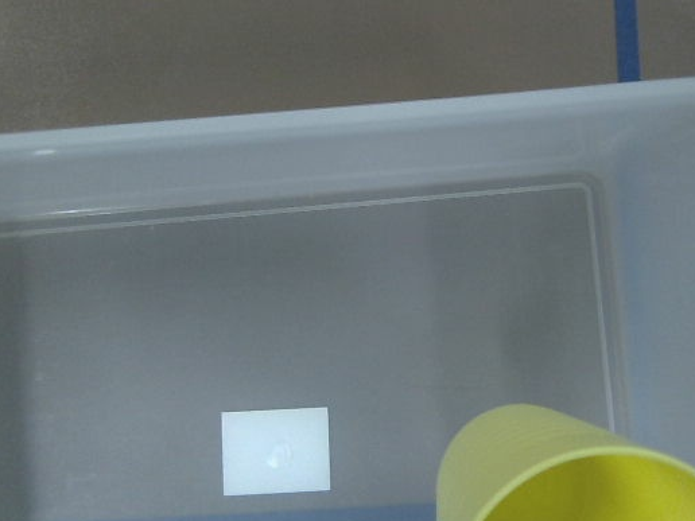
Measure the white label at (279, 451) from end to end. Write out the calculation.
Real size: about 4.4 cm
Edges: (223, 454), (328, 449)
Apparent size = sqrt((328 - 223)^2 + (454 - 449)^2) = 105 px
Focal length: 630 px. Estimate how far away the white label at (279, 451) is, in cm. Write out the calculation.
Distance = focal length * real size / apparent size = 630 * 4.4 / 105 = 26.4 cm
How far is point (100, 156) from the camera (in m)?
0.178
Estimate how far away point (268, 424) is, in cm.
26.4
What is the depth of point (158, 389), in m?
0.262
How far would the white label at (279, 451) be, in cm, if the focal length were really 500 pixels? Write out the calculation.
Distance = focal length * real size / apparent size = 500 * 4.4 / 105 = 21.0 cm
